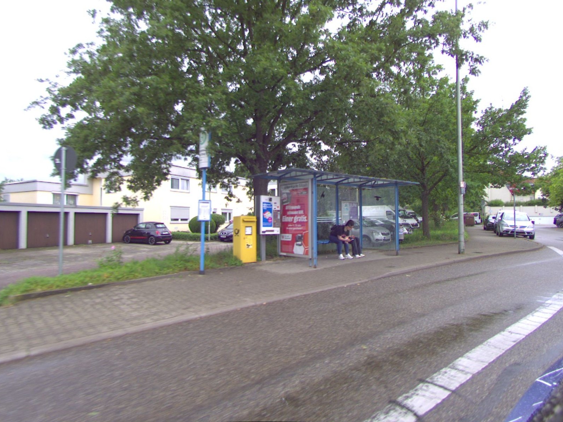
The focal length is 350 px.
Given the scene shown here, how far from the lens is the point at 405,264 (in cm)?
901

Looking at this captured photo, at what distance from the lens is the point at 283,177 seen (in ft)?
33.1

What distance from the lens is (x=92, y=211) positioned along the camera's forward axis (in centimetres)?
2256

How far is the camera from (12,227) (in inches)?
730

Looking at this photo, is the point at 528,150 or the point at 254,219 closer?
the point at 254,219

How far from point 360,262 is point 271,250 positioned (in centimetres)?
274

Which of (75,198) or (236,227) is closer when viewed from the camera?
(236,227)

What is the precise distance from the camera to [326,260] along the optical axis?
1017cm

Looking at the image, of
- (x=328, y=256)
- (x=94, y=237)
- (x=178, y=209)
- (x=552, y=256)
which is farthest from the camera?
(x=178, y=209)

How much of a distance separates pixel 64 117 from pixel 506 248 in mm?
15382

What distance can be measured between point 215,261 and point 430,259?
596 cm

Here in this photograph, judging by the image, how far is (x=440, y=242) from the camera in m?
15.4

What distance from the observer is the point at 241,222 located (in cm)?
911

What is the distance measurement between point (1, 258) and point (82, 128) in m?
9.44

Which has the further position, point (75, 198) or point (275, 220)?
point (75, 198)

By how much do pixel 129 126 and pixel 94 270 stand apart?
4.16 meters

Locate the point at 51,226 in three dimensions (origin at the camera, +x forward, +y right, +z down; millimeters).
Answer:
(20397, -13786, 887)

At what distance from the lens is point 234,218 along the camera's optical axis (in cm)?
933

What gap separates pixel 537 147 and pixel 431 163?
15.2ft

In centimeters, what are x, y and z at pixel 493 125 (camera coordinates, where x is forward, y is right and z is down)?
(1535, 907, -353)

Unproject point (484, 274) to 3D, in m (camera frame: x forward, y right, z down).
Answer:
(8.12, 4.58, 1.38)

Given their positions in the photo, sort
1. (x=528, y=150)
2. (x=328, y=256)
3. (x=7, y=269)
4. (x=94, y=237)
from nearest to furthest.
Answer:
(x=328, y=256)
(x=7, y=269)
(x=528, y=150)
(x=94, y=237)

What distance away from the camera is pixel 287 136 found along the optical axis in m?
12.6
